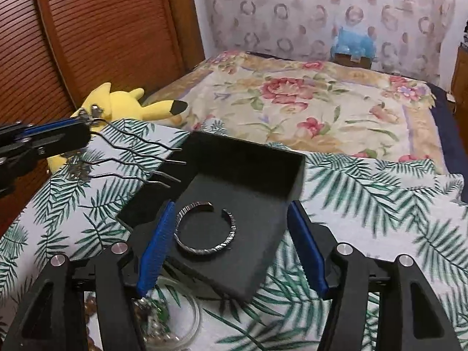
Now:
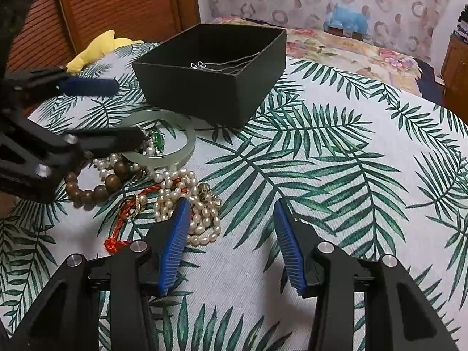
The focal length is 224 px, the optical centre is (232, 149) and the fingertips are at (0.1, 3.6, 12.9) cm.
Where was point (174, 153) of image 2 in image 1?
[181, 339]
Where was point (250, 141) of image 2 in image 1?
[259, 319]
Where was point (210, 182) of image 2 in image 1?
out of view
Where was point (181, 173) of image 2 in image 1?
out of view
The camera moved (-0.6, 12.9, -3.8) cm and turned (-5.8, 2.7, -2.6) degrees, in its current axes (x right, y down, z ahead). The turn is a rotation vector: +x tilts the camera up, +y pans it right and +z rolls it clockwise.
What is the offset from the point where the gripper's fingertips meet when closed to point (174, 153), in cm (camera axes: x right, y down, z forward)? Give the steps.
In image 1: (181, 339)
Lens distortion: too large to triangulate
Estimated depth ≈ 18.2 cm
Right of the camera = (x - centre x) * depth / focal length = (174 - 232) * 18.2 / 224 = -4.7 cm
Down from the camera = (y - centre y) * depth / focal length = (153 - 149) * 18.2 / 224 = 0.3 cm
Offset = (right, down, depth) - fingertips = (-4.7, 0.3, 18.2) - (0.1, 3.6, 12.9) = (-4.8, -3.3, 5.3) cm
Would the fingertips close on that exact spot? no
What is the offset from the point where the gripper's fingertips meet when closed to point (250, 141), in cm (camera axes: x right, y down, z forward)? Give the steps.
In image 1: (259, 319)
Lens distortion: too large to triangulate
Estimated depth ≈ 19.2 cm
Right of the camera = (x - centre x) * depth / focal length = (250 - 232) * 19.2 / 224 = 1.5 cm
Down from the camera = (y - centre y) * depth / focal length = (141 - 149) * 19.2 / 224 = -0.7 cm
Offset = (right, down, depth) - fingertips = (1.5, -0.7, 19.2) - (0.1, 3.6, 12.9) = (1.4, -4.3, 6.3) cm
Would the fingertips close on that exact spot? no
